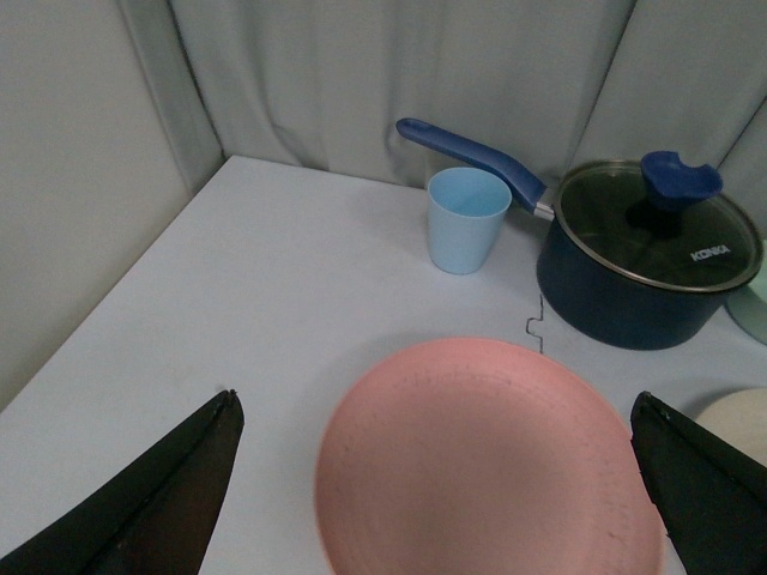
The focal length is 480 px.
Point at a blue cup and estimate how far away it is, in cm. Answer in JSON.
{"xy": [470, 200], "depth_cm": 47.4}
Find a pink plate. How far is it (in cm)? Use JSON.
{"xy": [472, 458], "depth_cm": 35.2}
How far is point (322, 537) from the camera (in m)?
0.293
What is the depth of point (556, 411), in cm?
37.4
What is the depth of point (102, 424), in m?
0.370
